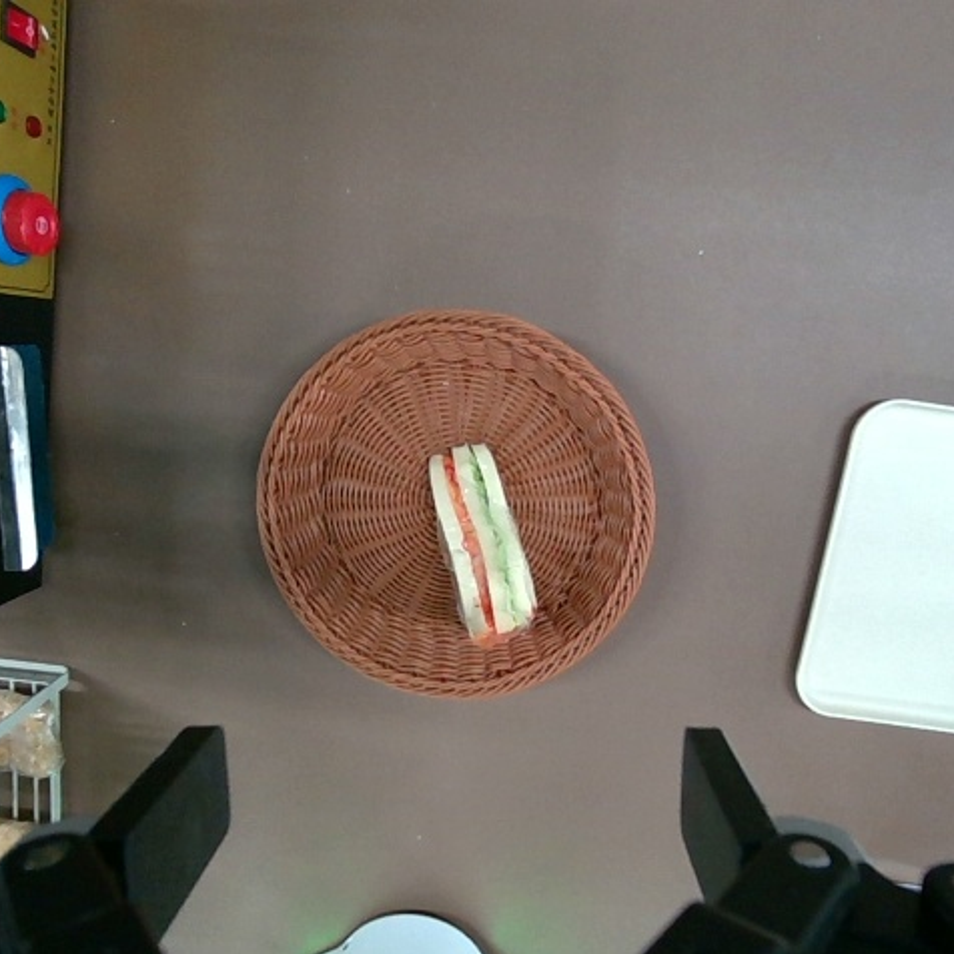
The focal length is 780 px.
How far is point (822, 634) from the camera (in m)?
0.637
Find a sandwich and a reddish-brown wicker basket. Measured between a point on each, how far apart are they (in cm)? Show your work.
Sandwich: pixel (480, 540), depth ~ 54.2 cm
Reddish-brown wicker basket: pixel (425, 381), depth ~ 59.4 cm
Offset across the image ~ 12.5 cm
Depth offset = 59.4 - 54.2 = 5.2 cm
Distance = sqrt(offset across the image**2 + depth offset**2) = sqrt(12.5**2 + 5.2**2) = 13.5 cm
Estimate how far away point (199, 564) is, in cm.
64.8
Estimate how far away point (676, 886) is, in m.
0.697
